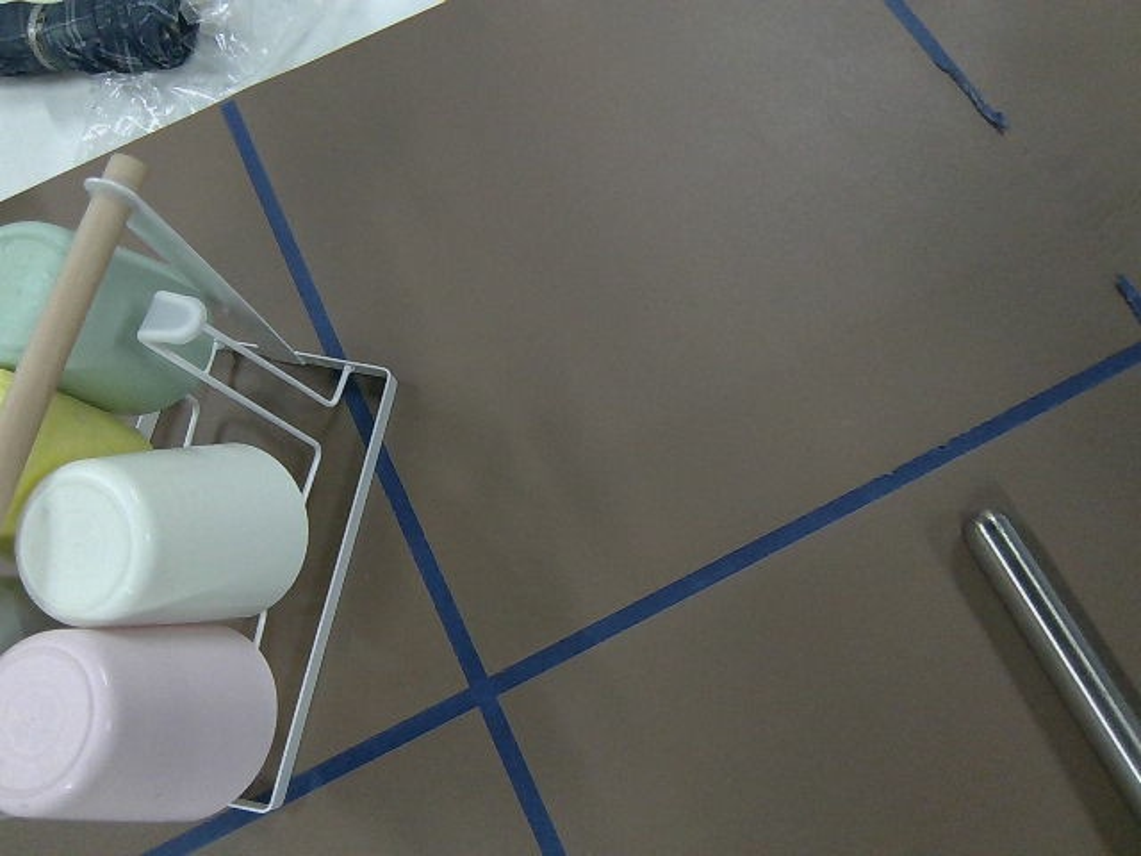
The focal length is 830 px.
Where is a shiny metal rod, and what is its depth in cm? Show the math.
Position in the image: (1031, 598)
Endpoints: (1048, 672), (1089, 647)
Span in the image = √((1089 − 1048)² + (672 − 647)²) = 48 px
True span ≈ 2.1 cm
Depth = focal length × true span / span in the image = 830 × 2.1 / 48 = 36.3 cm
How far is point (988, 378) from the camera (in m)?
0.43
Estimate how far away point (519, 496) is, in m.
0.43
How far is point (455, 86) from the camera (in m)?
0.51
